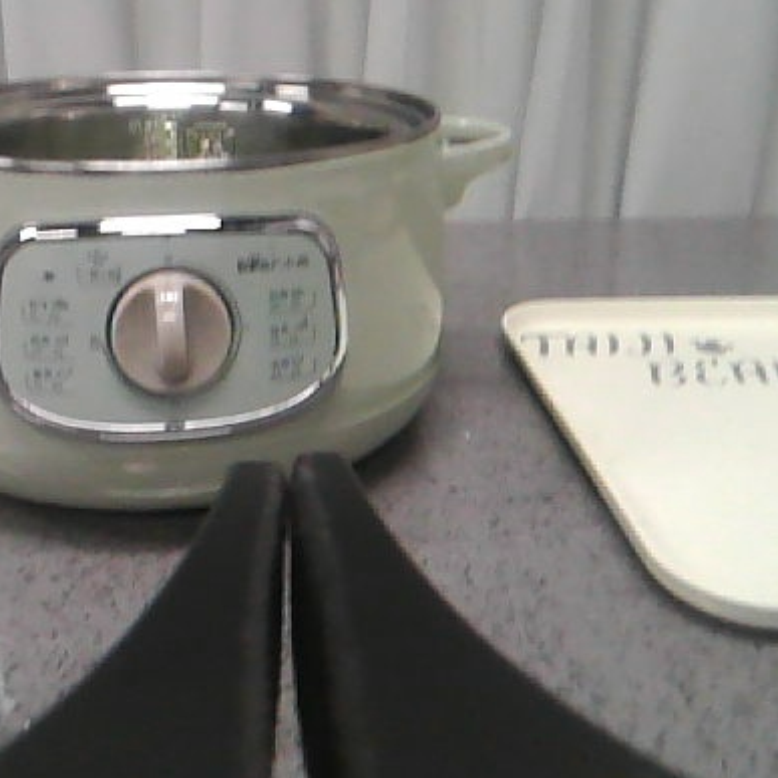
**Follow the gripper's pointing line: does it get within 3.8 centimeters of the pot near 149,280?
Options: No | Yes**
No

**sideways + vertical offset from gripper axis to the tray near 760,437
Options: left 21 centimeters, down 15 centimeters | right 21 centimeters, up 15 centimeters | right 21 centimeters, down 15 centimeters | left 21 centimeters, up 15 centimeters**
right 21 centimeters, down 15 centimeters

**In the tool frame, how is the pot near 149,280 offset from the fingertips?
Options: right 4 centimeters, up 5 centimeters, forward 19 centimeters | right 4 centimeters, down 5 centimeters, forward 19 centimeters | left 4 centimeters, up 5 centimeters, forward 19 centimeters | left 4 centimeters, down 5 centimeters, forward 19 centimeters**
left 4 centimeters, down 5 centimeters, forward 19 centimeters

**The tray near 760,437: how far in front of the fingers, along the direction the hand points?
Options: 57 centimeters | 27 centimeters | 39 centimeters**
27 centimeters

